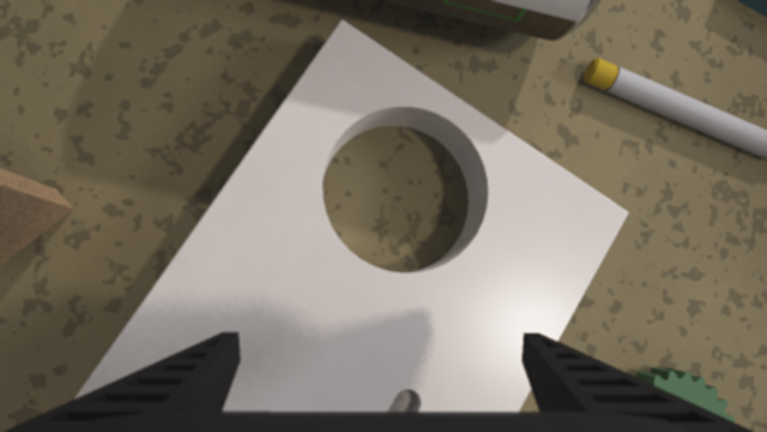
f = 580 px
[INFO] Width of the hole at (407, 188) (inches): 2
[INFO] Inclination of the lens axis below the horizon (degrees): 80
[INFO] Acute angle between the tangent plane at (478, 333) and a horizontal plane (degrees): 0
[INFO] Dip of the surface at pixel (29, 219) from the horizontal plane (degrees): 90
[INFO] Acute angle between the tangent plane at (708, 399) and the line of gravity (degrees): 90
